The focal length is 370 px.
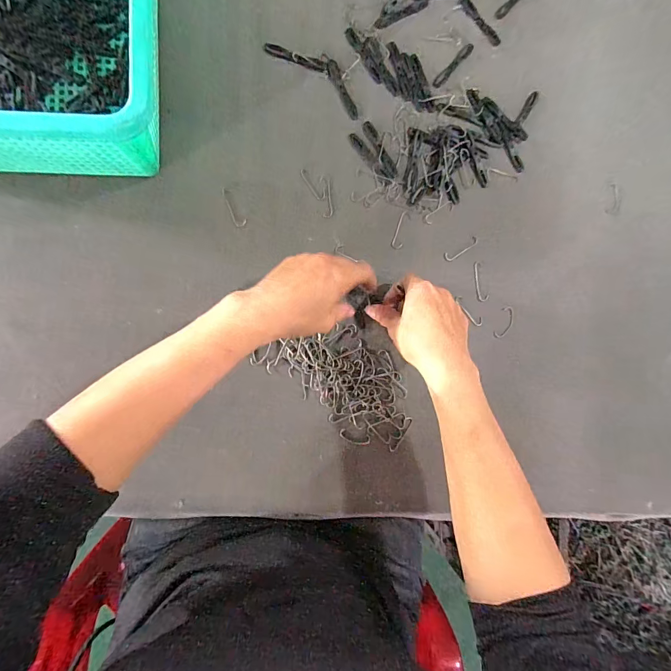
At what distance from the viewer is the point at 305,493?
14.73 inches

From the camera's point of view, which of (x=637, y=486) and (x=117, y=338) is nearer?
(x=117, y=338)

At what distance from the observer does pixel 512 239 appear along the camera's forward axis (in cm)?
42.6

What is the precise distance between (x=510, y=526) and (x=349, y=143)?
0.396 metres

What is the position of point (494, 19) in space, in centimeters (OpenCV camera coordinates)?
(19.4, -38.4, 44.6)

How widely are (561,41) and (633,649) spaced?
0.835 metres

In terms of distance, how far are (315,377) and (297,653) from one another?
23.9cm

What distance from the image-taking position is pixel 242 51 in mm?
397

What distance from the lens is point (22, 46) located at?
362 millimetres

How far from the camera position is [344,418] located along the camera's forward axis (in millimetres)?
382

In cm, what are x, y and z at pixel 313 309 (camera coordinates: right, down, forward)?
(-1.8, -2.1, 30.6)

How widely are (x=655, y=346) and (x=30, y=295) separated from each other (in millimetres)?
682

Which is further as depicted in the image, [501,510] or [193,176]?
[193,176]

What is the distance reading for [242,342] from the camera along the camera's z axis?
273mm

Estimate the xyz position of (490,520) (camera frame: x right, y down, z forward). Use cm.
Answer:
(11.7, 14.0, 27.8)

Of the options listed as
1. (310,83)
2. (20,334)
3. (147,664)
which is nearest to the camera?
(147,664)

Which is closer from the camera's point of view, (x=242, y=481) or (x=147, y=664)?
(x=147, y=664)

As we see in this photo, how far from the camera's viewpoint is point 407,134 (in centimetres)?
41.6

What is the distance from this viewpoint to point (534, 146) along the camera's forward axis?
0.439 m

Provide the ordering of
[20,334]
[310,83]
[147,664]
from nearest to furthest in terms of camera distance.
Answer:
[147,664] < [20,334] < [310,83]

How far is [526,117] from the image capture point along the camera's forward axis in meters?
0.439

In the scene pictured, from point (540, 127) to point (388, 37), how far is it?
20.8 centimetres

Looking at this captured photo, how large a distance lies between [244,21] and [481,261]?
1.211ft
